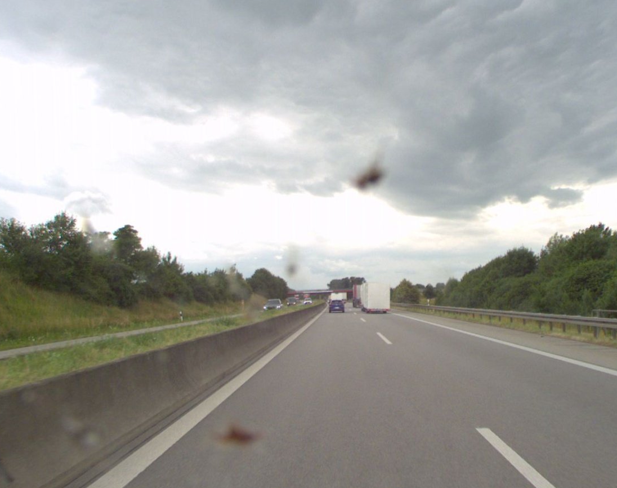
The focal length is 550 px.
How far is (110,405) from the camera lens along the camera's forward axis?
234 inches

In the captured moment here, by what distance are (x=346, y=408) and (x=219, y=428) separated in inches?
74.9

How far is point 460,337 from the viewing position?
19.5 meters

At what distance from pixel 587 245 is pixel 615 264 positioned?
44.3ft

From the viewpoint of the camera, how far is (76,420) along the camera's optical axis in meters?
5.16

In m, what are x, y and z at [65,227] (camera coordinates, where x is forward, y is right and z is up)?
(48.00, -20.61, 1.19)

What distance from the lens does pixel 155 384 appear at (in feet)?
24.2

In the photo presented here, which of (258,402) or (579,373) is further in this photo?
(579,373)

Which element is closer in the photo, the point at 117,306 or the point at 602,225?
the point at 117,306

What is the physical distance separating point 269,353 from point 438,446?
33.6 ft

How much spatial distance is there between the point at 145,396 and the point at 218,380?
10.9 feet

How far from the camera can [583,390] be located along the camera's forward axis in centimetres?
818

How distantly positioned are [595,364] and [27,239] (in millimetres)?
42713

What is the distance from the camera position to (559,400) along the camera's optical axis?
749 centimetres

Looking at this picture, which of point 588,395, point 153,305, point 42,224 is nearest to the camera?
point 588,395

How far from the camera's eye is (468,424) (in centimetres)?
618

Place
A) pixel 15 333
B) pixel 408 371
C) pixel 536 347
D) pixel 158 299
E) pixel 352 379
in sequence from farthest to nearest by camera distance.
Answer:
pixel 158 299
pixel 15 333
pixel 536 347
pixel 408 371
pixel 352 379

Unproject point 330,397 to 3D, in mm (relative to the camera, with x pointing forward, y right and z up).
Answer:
(8100, 344, -2308)

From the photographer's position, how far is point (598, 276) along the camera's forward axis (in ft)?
184

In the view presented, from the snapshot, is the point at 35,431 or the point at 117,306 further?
the point at 117,306

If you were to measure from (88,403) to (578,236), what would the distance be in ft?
256

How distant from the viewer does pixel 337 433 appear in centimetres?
591

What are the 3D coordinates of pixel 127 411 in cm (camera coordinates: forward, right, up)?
(619, -205, -190)
